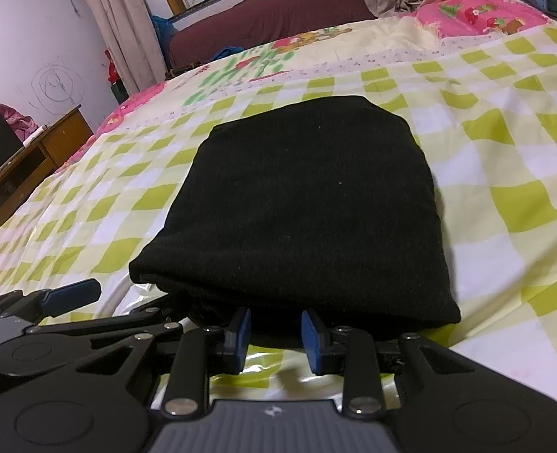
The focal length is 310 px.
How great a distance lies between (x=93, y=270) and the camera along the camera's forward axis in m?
0.310

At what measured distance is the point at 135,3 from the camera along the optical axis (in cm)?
185.1

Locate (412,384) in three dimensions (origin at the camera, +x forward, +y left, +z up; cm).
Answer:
(6.7, -3.4, -4.0)

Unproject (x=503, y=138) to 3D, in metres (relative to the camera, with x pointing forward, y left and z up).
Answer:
(0.237, -0.220, 0.089)

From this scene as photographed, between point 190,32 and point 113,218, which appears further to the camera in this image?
point 190,32

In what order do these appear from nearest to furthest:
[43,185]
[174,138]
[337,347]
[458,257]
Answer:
[337,347]
[458,257]
[174,138]
[43,185]

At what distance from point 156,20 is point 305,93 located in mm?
2335

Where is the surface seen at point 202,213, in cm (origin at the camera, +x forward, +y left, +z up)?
(23.4, 5.8, 1.0)

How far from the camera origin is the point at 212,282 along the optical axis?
0.566 ft

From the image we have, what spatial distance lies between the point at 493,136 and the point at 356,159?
6.11 inches

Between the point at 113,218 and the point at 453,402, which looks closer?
the point at 453,402

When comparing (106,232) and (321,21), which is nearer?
(106,232)

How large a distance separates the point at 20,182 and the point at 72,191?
119.0 cm

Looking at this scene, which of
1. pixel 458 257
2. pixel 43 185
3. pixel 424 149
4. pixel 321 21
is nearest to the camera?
pixel 458 257

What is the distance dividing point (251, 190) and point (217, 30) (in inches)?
90.08

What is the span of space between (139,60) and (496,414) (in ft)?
9.051

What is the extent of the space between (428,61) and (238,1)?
6.764 ft

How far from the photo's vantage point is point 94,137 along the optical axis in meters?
1.123

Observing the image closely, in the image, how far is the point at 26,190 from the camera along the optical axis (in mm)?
1194

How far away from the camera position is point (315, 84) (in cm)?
55.7

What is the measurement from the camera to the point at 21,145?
139.7 cm

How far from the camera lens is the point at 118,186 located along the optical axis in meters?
0.465

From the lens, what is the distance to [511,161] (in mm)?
220
